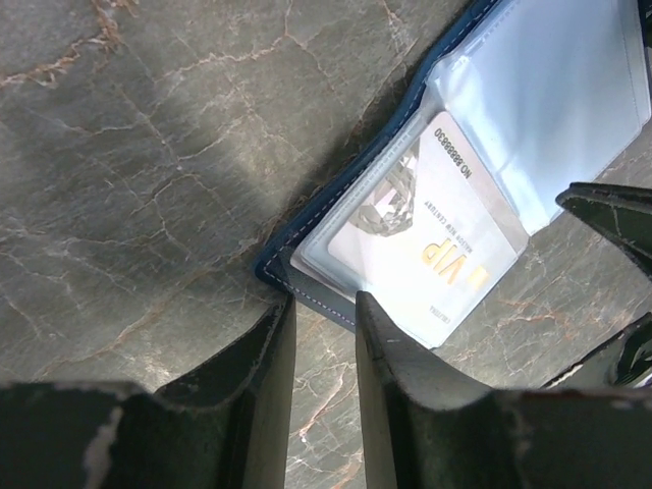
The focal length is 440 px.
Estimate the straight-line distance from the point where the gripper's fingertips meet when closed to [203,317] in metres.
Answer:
0.04

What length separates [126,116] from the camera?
10.0cm

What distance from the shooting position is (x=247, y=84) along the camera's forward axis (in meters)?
0.11

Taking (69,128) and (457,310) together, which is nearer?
(69,128)

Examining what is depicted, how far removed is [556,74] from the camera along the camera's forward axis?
145 mm

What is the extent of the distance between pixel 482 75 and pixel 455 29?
16 millimetres

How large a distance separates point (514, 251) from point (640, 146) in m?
0.09

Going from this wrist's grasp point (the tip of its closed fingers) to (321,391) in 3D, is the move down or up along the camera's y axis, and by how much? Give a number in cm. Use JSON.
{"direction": "down", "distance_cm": 4.3}

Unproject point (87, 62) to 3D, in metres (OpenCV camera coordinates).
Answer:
(-0.050, -0.038, 0.092)

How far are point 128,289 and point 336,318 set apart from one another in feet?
0.23

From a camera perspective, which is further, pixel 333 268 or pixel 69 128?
pixel 333 268

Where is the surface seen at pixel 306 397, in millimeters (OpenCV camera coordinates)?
(-8, 64, 182)

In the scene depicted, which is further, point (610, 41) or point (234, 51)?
point (610, 41)

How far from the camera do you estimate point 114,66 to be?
3.72 inches

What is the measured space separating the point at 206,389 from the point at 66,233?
6.1 centimetres

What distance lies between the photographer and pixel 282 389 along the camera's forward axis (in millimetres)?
108

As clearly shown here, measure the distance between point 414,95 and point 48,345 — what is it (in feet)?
0.41

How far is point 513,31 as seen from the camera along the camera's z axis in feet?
0.43

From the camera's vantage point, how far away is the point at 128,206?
0.11m

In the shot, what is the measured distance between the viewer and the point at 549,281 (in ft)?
0.76

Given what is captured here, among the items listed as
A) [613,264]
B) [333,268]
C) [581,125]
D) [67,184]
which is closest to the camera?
[67,184]

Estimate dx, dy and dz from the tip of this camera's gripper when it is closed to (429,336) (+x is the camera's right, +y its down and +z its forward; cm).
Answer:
(4.3, 1.9, 3.3)

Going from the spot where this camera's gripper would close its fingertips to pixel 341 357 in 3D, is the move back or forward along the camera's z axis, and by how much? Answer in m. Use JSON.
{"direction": "forward", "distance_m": 0.031}

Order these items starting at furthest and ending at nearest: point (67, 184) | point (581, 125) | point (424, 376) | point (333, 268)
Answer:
point (581, 125) → point (333, 268) → point (67, 184) → point (424, 376)

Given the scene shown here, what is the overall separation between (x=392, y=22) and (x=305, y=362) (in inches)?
4.76

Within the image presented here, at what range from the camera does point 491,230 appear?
168mm

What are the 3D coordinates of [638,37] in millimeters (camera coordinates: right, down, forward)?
(114, -75, 158)
